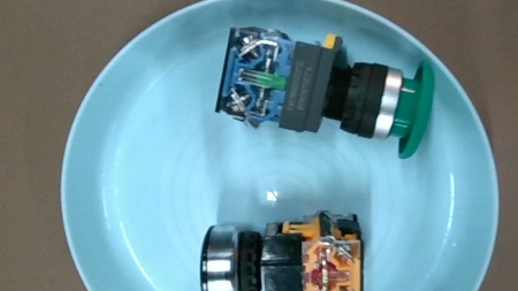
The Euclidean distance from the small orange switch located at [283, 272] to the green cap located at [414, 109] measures 8.3 cm.
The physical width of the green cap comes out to 1.2 cm.
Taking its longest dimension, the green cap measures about 3.7 cm.
